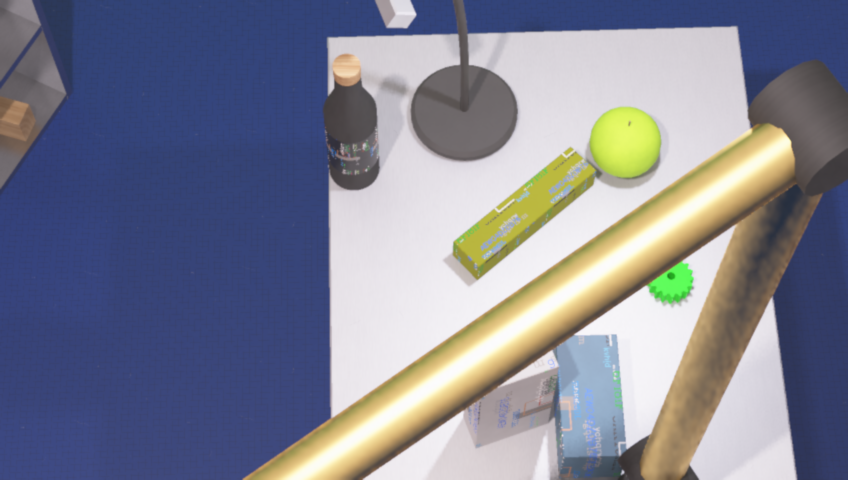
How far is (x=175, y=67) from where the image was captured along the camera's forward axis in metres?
2.927

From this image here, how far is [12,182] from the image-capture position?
9.286 ft

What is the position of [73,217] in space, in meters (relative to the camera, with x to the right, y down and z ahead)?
(-0.577, -0.037, 2.802)

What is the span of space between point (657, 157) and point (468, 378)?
0.926 m

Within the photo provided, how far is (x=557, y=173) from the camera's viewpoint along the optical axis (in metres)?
1.972

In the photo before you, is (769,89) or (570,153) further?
(570,153)

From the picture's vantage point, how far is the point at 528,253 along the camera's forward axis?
1.970 meters

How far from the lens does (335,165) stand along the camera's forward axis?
196.4 cm

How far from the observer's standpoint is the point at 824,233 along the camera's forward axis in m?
2.790

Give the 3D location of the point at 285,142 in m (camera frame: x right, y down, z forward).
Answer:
(-0.233, -0.164, 2.864)

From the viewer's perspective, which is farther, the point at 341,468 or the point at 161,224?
the point at 161,224

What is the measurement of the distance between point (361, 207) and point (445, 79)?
192mm

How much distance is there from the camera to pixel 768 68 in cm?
292.7

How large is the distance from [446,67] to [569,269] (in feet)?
3.230

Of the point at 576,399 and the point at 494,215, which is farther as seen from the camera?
the point at 494,215

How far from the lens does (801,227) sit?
1188 millimetres

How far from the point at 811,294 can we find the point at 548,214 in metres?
0.922

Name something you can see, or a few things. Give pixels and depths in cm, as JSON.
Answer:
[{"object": "bottle", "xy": [351, 127], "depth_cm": 187.5}, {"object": "gear", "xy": [673, 284], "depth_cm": 193.1}]
